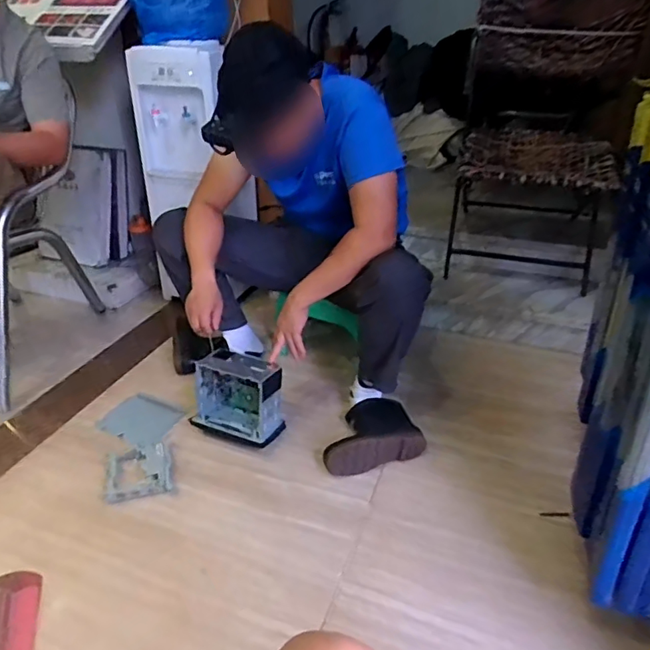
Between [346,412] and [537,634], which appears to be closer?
[537,634]

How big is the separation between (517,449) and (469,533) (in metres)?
0.268

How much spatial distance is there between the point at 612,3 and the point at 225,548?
134.1cm

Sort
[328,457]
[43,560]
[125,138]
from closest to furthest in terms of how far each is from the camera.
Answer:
[43,560]
[328,457]
[125,138]

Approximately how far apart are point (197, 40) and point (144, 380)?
904mm

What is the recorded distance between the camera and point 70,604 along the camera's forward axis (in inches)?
34.23

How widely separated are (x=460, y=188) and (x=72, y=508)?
4.067 ft

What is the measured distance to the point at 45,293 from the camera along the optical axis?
71.49 inches

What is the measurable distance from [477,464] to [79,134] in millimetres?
1543

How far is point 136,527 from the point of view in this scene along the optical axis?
102.2cm

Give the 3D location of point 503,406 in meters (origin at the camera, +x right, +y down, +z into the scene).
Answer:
(0.475, 0.216, 1.414)

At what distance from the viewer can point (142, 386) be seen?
54.72 inches

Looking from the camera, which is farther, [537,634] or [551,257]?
[551,257]

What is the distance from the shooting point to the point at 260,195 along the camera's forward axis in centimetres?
167.8

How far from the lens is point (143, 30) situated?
1427 millimetres

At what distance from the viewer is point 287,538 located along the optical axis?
3.403ft

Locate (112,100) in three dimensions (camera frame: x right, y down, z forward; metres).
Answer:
(-0.657, -0.696, 1.644)

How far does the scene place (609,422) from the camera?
2.633 ft

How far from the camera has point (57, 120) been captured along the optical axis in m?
1.402

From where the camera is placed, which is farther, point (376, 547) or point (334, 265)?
point (334, 265)

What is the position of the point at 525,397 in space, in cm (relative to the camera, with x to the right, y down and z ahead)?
(54.4, 19.6, 143.7)

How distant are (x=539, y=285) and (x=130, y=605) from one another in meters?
1.258

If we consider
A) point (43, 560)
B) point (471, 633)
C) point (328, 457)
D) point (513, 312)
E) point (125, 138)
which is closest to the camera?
point (471, 633)
